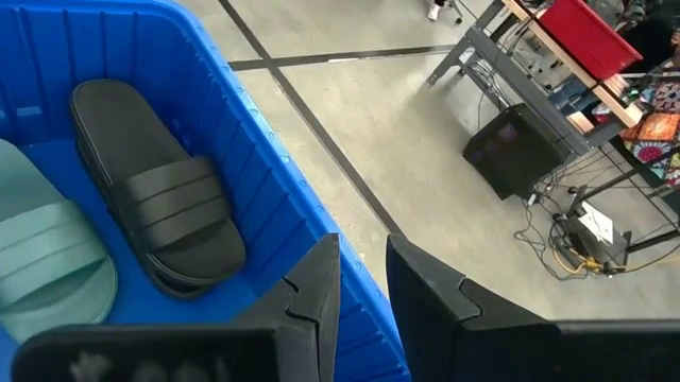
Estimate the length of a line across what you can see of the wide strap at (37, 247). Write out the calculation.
Physical size ~ 7.5 cm
Edges: (21, 214), (54, 281)
Apparent size = sqrt((54 - 21)**2 + (281 - 214)**2) = 75 px
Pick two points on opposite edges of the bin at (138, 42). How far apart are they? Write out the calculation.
Physical size ~ 24.9 cm
Edges: (63, 195), (237, 81)
Apparent size = sqrt((237 - 63)**2 + (195 - 81)**2) = 208 px
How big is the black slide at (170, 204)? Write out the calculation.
Physical size ~ 27.5 cm
Edges: (98, 80), (215, 282)
Apparent size = sqrt((215 - 98)**2 + (282 - 80)**2) = 233 px
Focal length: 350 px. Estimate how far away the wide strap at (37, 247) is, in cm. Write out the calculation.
Distance from the camera = focal length * physical size / apparent size = 350 * 7.5 / 75 = 35.0 cm
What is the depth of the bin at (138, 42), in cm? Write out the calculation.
Distance from the camera = focal length * physical size / apparent size = 350 * 24.9 / 208 = 41.9 cm
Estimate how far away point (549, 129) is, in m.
2.326
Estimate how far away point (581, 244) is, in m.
2.722
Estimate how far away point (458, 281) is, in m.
0.074
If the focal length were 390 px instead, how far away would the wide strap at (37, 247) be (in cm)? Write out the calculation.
Distance from the camera = focal length * physical size / apparent size = 390 * 7.5 / 75 = 39.0 cm
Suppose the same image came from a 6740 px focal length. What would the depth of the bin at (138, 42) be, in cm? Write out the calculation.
Distance from the camera = focal length * physical size / apparent size = 6740 * 24.9 / 208 = 806.9 cm
